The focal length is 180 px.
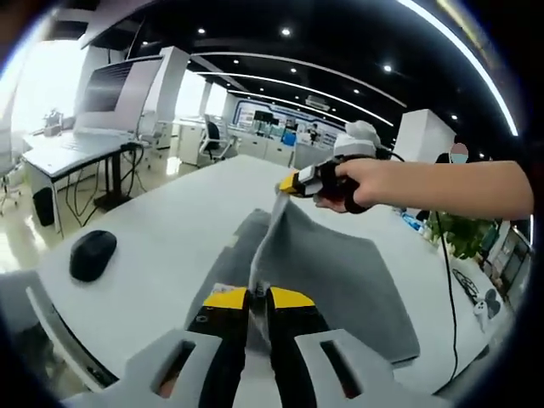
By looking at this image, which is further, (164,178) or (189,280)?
(164,178)

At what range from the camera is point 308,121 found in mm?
5627

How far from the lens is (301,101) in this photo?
5.52m

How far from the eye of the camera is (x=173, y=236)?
27.7 cm

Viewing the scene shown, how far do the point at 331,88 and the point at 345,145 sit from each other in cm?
533.7

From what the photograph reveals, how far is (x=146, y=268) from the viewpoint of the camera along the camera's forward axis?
0.651 ft

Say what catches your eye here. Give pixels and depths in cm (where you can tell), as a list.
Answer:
- monitor [115, 86]
- white table [170, 222]: 30.7 cm
- grey towel [340, 280]: 28.0 cm

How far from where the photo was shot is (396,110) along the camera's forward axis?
132.97 inches

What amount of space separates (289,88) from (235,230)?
252.24 inches

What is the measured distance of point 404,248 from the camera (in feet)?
1.61

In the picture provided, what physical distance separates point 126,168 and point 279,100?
5.23m

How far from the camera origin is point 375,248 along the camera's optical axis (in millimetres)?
430

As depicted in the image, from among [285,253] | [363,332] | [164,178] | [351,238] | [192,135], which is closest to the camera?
[363,332]

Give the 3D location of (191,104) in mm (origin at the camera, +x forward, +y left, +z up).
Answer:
(4561, 2313, 3174)

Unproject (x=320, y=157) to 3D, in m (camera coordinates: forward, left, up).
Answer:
(2.512, -0.786, 0.728)

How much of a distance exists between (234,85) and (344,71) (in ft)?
13.48

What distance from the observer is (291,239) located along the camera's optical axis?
0.37 meters

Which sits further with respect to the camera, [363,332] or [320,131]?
[320,131]
